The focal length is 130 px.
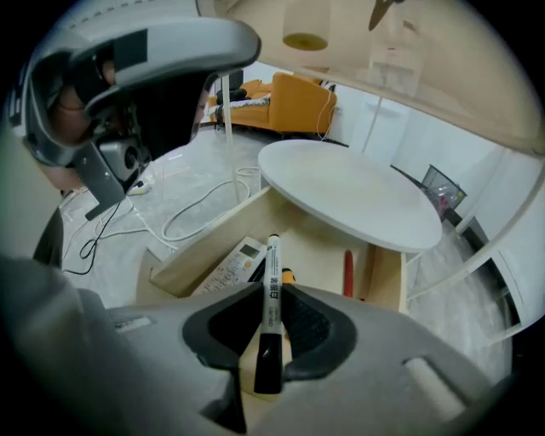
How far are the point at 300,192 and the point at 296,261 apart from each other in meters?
0.12

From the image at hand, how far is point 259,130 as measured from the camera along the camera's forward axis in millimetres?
1575

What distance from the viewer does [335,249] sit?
22.8 cm

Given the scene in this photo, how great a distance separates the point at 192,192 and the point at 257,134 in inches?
49.85

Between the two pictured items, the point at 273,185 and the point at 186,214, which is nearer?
the point at 273,185

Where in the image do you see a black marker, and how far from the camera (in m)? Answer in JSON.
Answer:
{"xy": [271, 298], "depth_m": 0.102}

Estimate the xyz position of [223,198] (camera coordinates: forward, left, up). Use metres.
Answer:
(0.462, 0.189, 0.073)

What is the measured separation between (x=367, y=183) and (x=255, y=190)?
0.40m

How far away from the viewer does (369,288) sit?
175 mm

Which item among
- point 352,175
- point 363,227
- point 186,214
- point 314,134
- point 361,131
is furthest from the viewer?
point 314,134

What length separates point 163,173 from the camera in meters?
0.62

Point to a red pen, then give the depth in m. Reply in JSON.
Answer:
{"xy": [348, 273], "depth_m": 0.185}

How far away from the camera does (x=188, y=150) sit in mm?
949

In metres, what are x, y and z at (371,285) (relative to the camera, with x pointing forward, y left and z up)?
(0.173, -0.167, -0.115)

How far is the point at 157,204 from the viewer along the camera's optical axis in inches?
16.53

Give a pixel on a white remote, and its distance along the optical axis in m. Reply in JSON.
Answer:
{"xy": [232, 264], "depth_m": 0.174}

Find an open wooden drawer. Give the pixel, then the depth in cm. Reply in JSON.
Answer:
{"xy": [205, 243], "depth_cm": 14.9}

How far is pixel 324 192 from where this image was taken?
0.537 ft

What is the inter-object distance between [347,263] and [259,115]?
109.1cm

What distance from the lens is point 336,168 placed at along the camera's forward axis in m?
0.24

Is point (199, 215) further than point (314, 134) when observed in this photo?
No
